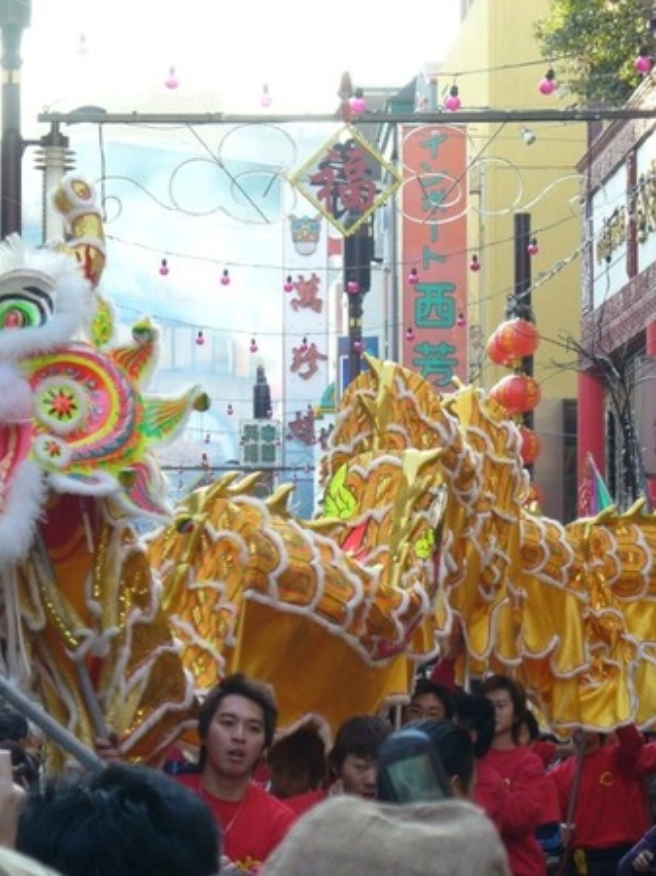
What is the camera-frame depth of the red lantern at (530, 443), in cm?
1926.6
